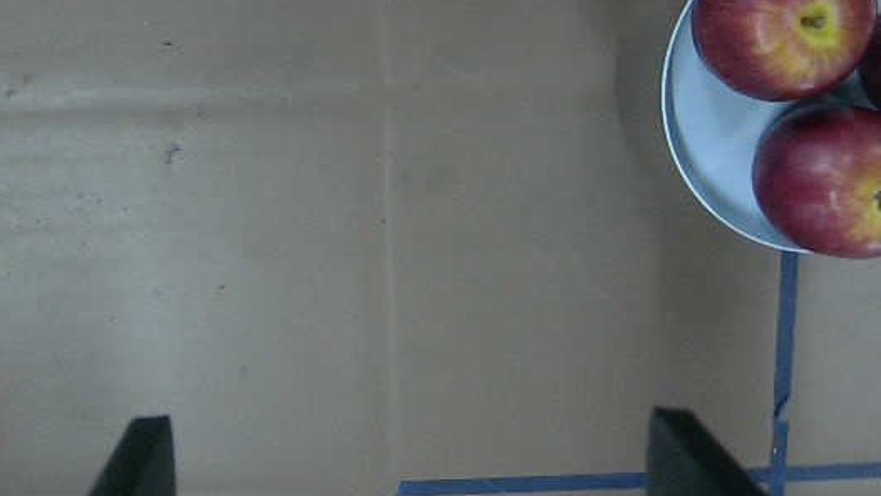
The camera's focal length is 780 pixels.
Operator: please estimate depth for the apple seen at (783, 20)
Reply in plain English.
Robot: By my estimate, the apple seen at (783, 20) is 361 millimeters from the camera.
Operator: Is the gripper currently to the right of the apple seen at (783, 20), so that it must move left?
Robot: nope
Operator: In the gripper's own coordinates, how far up or down is the apple seen at (783, 20) from its approach axis? Reply in plain English.
Robot: According to the wrist camera, the apple seen at (783, 20) sits relative to the claw's center line at 98 millimeters up.
